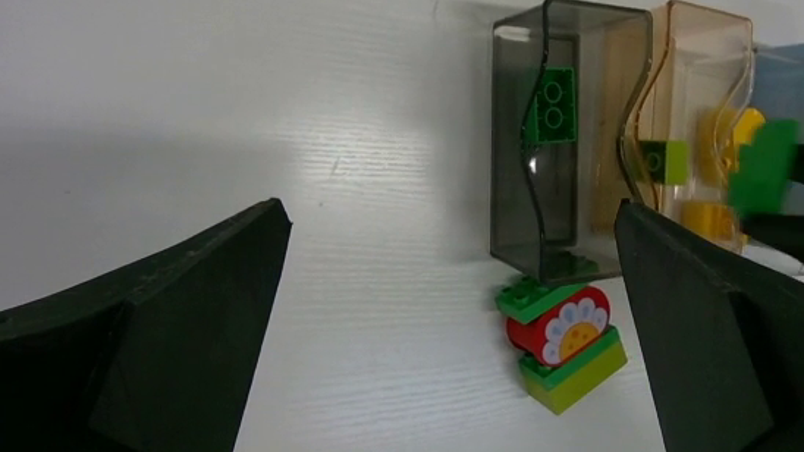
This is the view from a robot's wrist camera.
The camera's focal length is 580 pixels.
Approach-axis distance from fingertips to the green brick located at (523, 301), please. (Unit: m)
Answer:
About 0.070 m
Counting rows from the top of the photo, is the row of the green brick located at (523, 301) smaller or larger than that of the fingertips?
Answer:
Larger
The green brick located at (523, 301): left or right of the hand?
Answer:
Right
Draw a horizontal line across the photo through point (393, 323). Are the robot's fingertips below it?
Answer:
No
